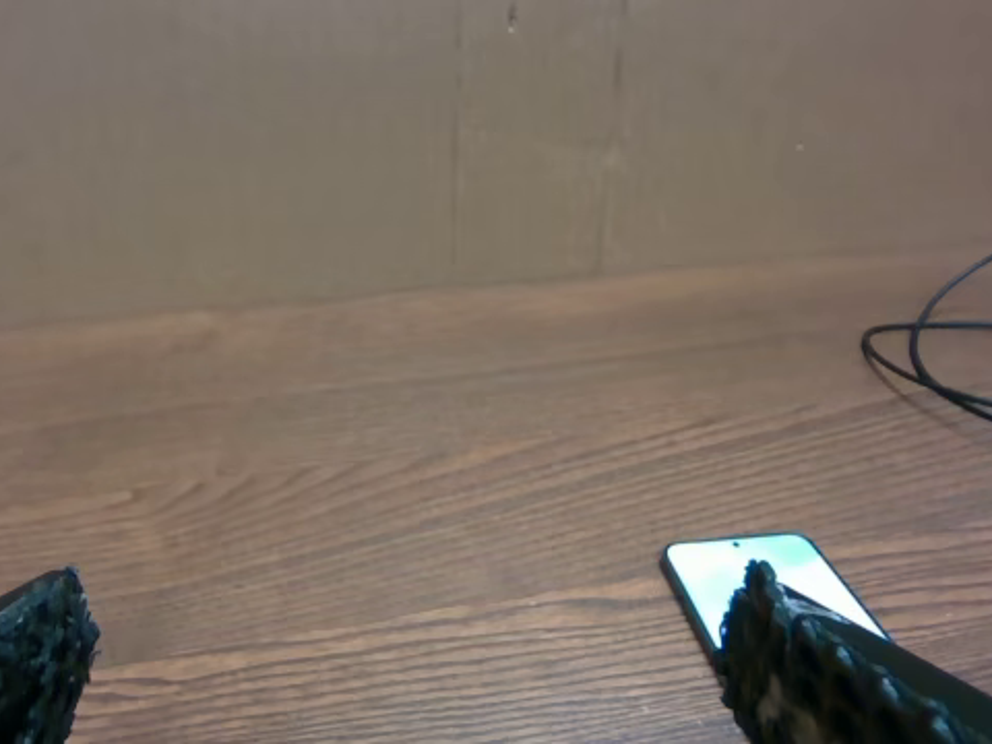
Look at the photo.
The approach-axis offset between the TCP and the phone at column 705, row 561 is 177 mm.
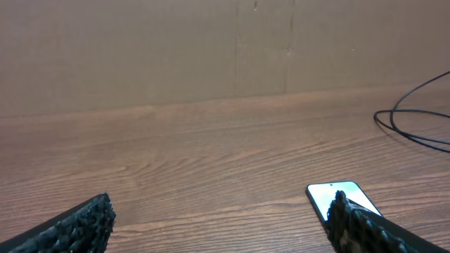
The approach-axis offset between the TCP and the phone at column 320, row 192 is 174 mm.
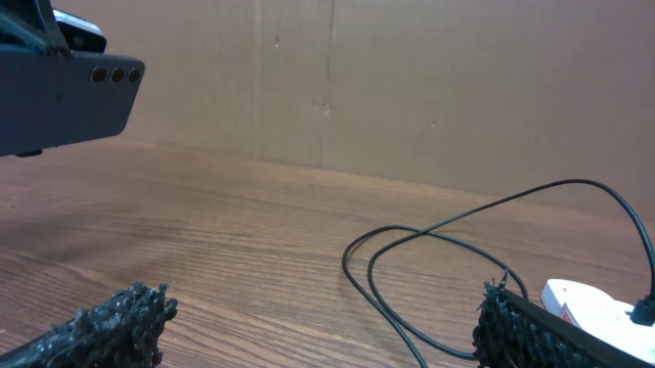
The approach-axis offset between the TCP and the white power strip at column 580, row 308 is 140 mm.
